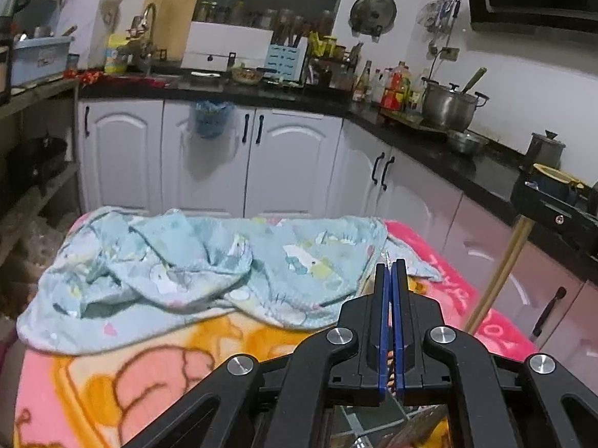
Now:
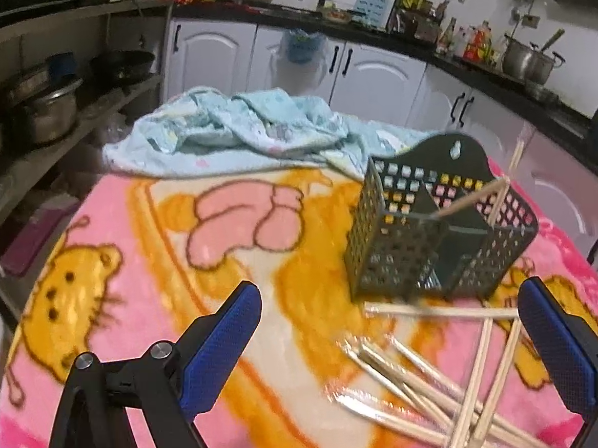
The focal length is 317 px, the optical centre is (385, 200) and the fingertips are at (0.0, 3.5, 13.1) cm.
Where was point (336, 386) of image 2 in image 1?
out of view
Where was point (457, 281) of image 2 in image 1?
[389, 440]
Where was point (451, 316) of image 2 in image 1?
out of view
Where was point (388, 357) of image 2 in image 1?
out of view
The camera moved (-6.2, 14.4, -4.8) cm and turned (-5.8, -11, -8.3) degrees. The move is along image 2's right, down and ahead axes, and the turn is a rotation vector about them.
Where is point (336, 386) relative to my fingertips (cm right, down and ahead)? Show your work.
Same point in image 1: out of view, so can't triangulate
Depth ≈ 21.7 cm
Right of the camera ≈ -3.9 cm
Down from the camera ≈ 14.8 cm
From the fingertips = (right, down, depth) − fingertips = (-3.9, 14.8, 21.7) − (0.0, 3.5, 13.1) = (-3.9, 11.3, 8.6) cm
If I closed now, would that point be between the fingertips? no
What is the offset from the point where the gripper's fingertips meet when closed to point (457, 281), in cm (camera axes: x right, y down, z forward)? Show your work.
Same point in image 1: (389, 440)
Lens distortion: too large to triangulate
Depth ≈ 32.4 cm
Right of the camera ≈ 7.8 cm
Down from the camera ≈ 8.7 cm
From the fingertips = (right, down, depth) − fingertips = (7.8, 8.7, 32.4) − (0.0, 3.5, 13.1) = (7.8, 5.2, 19.3) cm
If I closed now, would that point be between the fingertips? no
